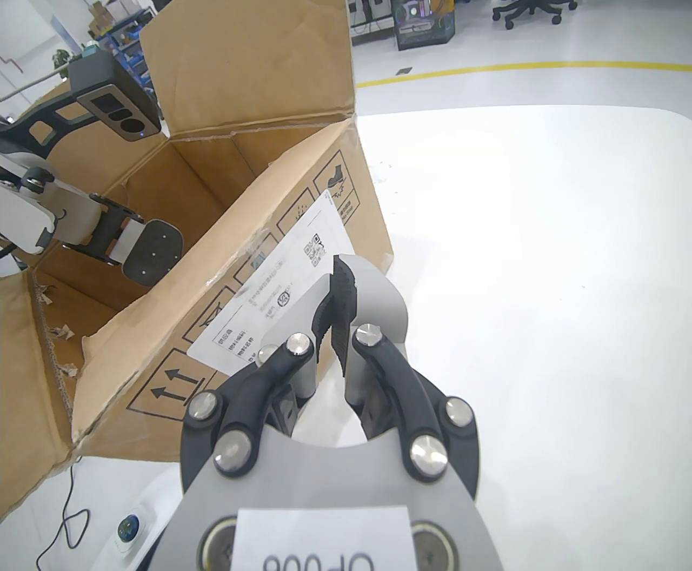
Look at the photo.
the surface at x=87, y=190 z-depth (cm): 26.3
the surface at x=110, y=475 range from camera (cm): 96.1
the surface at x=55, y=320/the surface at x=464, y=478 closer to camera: surface at x=464, y=478
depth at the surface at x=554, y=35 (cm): 161.3
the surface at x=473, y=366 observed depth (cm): 20.5
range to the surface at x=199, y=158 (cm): 31.4
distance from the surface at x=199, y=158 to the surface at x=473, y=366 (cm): 37.0
